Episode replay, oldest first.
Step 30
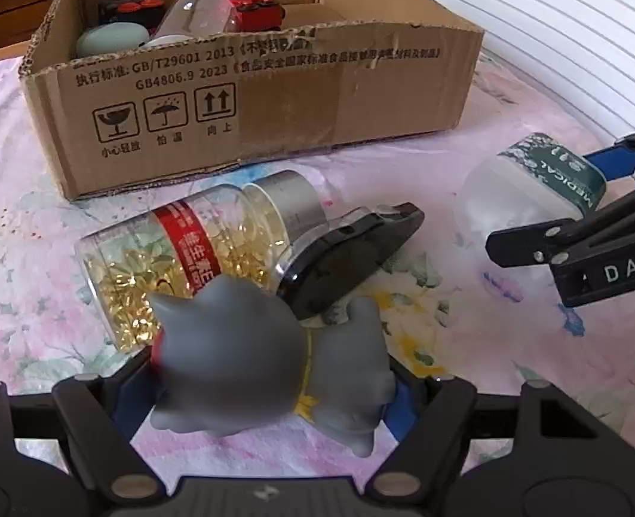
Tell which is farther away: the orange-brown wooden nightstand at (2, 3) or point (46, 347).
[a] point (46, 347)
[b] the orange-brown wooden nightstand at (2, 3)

b

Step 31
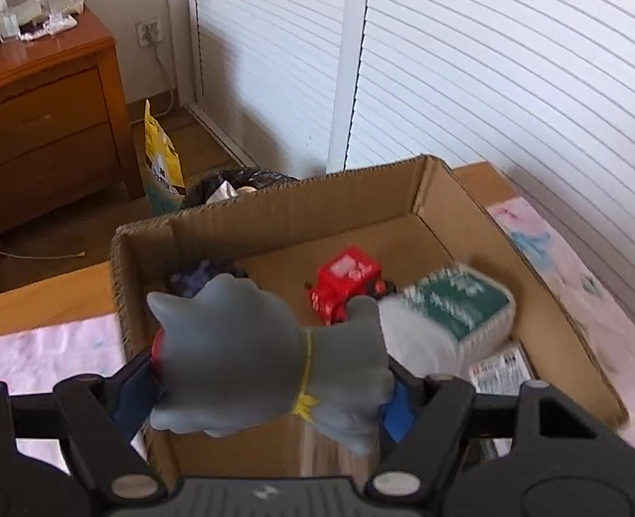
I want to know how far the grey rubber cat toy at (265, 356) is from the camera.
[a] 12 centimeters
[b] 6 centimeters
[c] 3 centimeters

a

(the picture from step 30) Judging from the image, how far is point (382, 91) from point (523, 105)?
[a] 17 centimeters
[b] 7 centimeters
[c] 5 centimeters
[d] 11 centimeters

a

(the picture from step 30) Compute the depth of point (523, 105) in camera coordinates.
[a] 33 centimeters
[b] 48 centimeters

a

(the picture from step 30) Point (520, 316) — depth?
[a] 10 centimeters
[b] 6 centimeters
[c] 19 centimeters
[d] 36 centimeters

c

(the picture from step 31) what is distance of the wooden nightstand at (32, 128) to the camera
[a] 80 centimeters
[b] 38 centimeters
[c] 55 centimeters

a

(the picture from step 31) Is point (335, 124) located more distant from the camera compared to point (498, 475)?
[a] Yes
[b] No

a

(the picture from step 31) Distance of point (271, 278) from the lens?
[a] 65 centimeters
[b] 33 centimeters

b

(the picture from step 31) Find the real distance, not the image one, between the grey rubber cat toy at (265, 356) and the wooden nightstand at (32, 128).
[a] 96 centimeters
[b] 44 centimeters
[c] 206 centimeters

a

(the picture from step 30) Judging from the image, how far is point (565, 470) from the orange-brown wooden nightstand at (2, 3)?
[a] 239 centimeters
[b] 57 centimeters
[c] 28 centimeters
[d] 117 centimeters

d

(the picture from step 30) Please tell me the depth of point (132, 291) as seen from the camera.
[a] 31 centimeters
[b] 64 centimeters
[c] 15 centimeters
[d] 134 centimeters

c

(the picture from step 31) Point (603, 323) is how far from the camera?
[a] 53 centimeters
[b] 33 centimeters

b

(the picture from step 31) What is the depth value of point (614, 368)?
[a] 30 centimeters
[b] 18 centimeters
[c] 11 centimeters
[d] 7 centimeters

a

